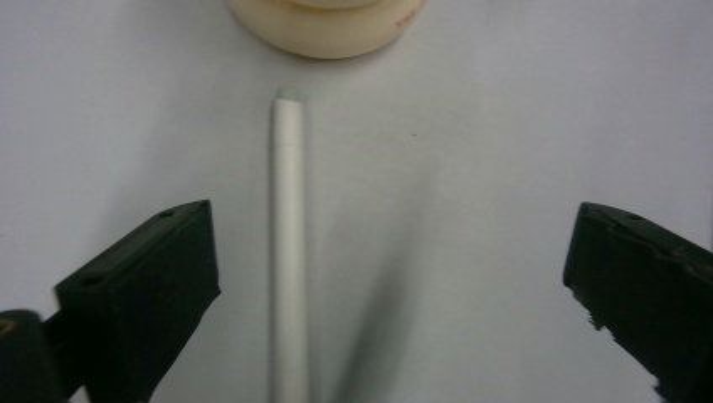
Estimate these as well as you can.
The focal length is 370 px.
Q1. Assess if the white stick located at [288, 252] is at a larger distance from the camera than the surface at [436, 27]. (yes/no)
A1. No

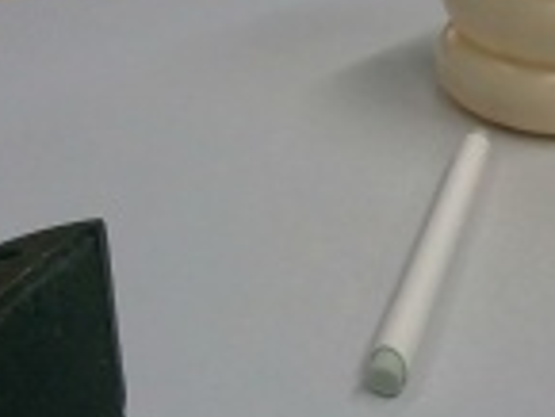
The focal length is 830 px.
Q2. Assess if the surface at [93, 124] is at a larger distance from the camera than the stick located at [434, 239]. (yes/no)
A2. Yes

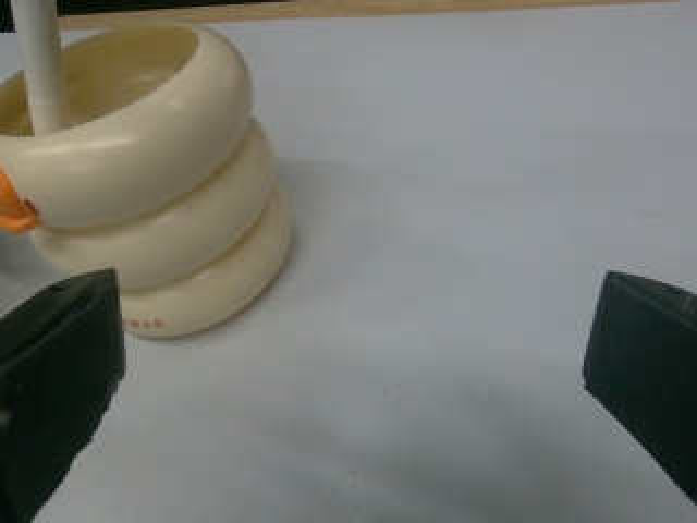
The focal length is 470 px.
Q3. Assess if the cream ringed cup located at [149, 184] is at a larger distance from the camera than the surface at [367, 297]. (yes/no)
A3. No

